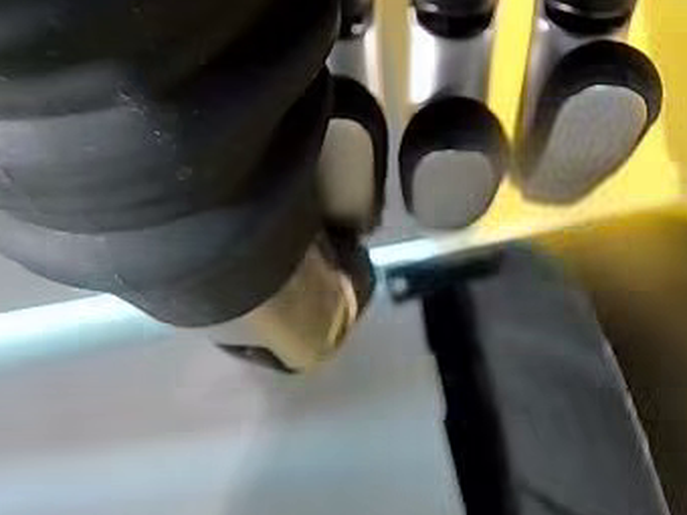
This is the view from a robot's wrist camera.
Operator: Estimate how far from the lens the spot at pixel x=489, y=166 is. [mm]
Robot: around 110 millimeters
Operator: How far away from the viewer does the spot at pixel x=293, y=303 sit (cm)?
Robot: around 10 centimeters
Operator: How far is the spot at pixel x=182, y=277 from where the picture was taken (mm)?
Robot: around 73 millimeters
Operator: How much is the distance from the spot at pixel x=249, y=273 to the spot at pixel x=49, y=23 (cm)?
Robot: around 4 centimeters
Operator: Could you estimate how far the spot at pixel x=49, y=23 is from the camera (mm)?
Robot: around 44 millimeters
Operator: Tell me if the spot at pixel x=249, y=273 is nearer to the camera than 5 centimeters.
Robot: no
